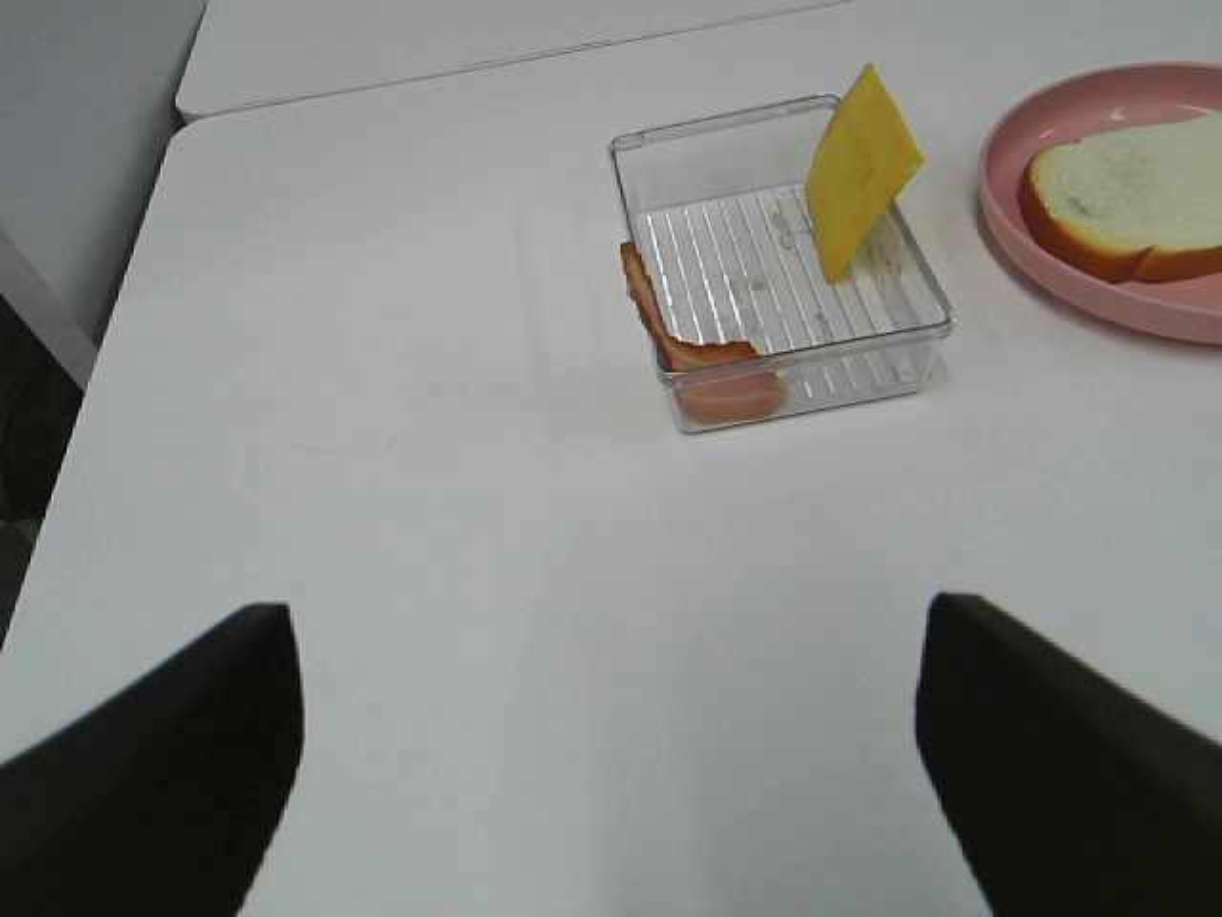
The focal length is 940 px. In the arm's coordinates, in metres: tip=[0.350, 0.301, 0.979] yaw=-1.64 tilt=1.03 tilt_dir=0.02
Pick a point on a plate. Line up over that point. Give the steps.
Plate: at (1184, 304)
Going straight down, the gripper lands: below the picture
Error right in the picture ≈ 0.235 m
Error up in the picture ≈ 0.252 m
Picture right, in the arm's axes = (cos(yaw), sin(yaw)) = (cos(-1.64), sin(-1.64)) = (-0.069, -0.998)
Picture up, in the arm's axes = (-sin(yaw), cos(yaw)) = (0.998, -0.069)
Move = error right × picture right + error up × picture up = 0.235 × (-0.069, -0.998) + 0.252 × (0.998, -0.069) = (0.235, -0.252) m
Target = tip + move = (0.350, 0.301) + (0.235, -0.252) = (0.585, 0.049) m
Length of the move = √(0.235² + (-0.252)²) = 0.345 m
Lined up to begin with (within 0.02 m)? 0.345 ≥ 0.02, so no
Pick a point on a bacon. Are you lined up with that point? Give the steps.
Bacon: at (663, 339)
Going straight down, the gripper lands: below the picture
Error right in the picture ≈ 0.002 m
Error up in the picture ≈ 0.244 m
Picture right, in the arm's axes = (cos(yaw), sin(yaw)) = (cos(-1.64), sin(-1.64)) = (-0.069, -0.998)
Picture up, in the arm's axes = (-sin(yaw), cos(yaw)) = (0.998, -0.069)
Move = error right × picture right + error up × picture up = 0.002 × (-0.069, -0.998) + 0.244 × (0.998, -0.069) = (0.243, -0.019) m
Target = tip + move = (0.350, 0.301) + (0.243, -0.019) = (0.593, 0.282) m
Length of the move = √(0.243² + (-0.019)²) = 0.244 m
Lined up (within 0.02 m)? 0.244 ≥ 0.02, so no
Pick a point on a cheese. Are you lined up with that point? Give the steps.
Cheese: at (863, 170)
Going straight down, the gripper lands: below the picture
Error right in the picture ≈ 0.109 m
Error up in the picture ≈ 0.348 m
Picture right, in the arm's axes = (cos(yaw), sin(yaw)) = (cos(-1.64), sin(-1.64)) = (-0.069, -0.998)
Picture up, in the arm's axes = (-sin(yaw), cos(yaw)) = (0.998, -0.069)
Move = error right × picture right + error up × picture up = 0.109 × (-0.069, -0.998) + 0.348 × (0.998, -0.069) = (0.340, -0.133) m
Target = tip + move = (0.350, 0.301) + (0.340, -0.133) = (0.690, 0.168) m
Length of the move = √(0.340² + (-0.133)²) = 0.365 m
Lined up (within 0.02 m)? 0.365 ≥ 0.02, so no
